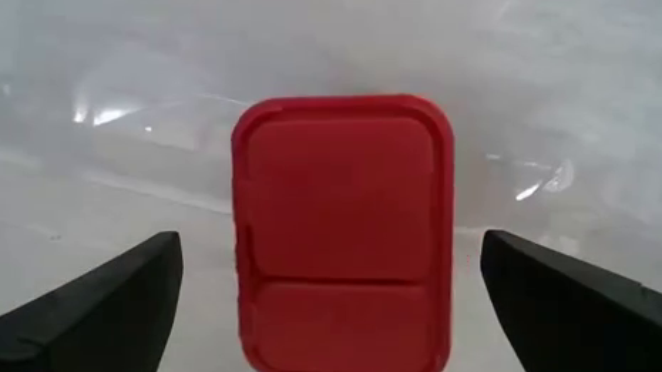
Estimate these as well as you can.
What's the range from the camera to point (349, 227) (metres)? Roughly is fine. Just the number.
0.11
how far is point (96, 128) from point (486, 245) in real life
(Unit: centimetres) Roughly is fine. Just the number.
16
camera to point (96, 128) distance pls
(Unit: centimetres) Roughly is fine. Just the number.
19
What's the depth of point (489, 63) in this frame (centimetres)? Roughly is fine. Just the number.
17
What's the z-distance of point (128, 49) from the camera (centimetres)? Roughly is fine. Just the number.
18
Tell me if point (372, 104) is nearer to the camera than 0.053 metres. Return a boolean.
false
